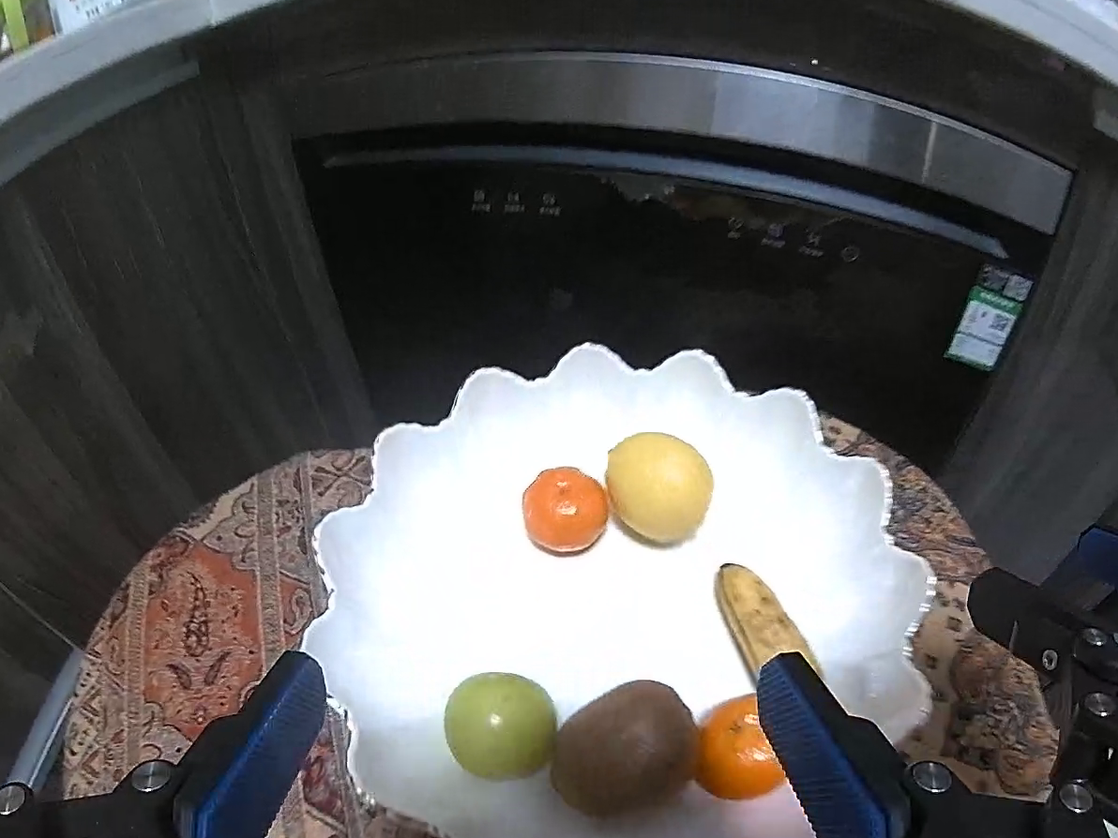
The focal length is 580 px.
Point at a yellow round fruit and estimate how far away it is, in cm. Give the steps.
Position in the image: (658, 486)
Edges: (659, 432), (659, 546)
Span in the image = 546 - 432 = 114 px
True span ~ 6.1 cm
Distance from the camera = focal length * true span / span in the image = 580 * 6.1 / 114 = 31.0 cm
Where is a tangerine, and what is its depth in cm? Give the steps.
Position in the image: (565, 510)
Edges: (565, 467), (565, 555)
Span in the image = 555 - 467 = 88 px
True span ~ 4.7 cm
Distance from the camera = focal length * true span / span in the image = 580 * 4.7 / 88 = 31.0 cm
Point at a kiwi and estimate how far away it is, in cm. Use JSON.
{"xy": [624, 749], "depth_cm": 20.7}
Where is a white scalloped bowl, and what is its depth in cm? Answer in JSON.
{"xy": [380, 463], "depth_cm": 29.3}
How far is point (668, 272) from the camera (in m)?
0.402
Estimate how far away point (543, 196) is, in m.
0.383
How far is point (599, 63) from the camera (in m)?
0.289
